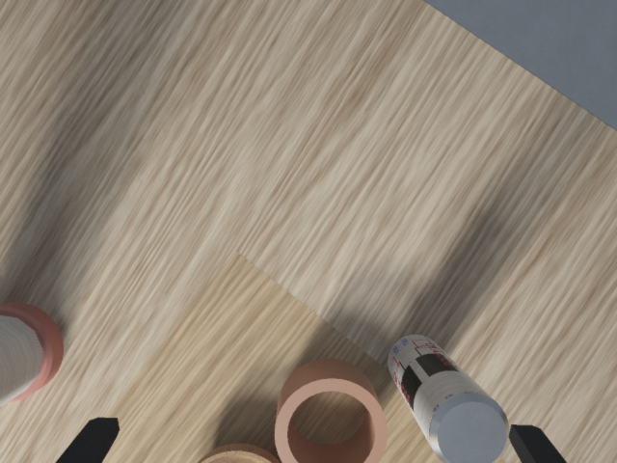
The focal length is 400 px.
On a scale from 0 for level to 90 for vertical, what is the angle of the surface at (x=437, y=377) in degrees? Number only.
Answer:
90
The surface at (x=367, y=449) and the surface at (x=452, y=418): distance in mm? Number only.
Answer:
127
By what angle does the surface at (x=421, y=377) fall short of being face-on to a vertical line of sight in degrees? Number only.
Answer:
90
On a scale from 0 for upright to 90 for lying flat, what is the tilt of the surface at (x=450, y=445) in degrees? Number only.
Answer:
90
